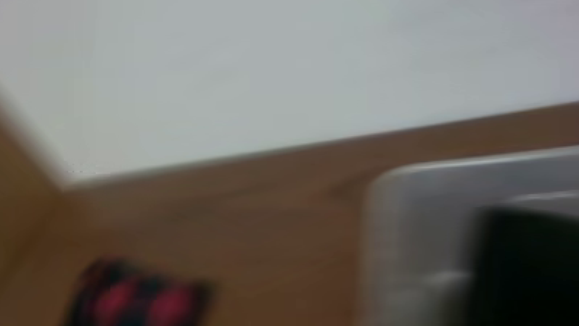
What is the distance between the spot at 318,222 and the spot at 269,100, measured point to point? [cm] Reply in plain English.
About 18.4 centimeters apart.

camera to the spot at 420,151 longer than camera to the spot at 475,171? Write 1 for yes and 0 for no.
1

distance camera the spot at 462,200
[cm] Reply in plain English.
About 39.4 centimeters.

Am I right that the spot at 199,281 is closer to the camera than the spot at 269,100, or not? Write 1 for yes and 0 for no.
1

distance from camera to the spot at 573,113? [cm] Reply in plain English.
Close to 55.8 centimeters.

